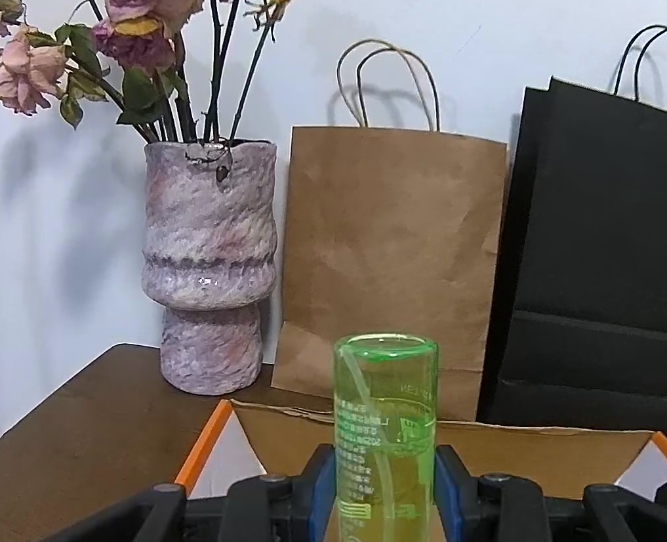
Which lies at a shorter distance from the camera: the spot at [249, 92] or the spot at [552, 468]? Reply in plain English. Comparing the spot at [249, 92] and the spot at [552, 468], the smaller distance from the camera belongs to the spot at [552, 468].
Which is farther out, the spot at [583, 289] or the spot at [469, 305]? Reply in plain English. In terms of distance to the camera, between the spot at [583, 289] and the spot at [469, 305] the larger belongs to the spot at [469, 305].
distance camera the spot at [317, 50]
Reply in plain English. The spot at [317, 50] sits 480 mm from the camera.
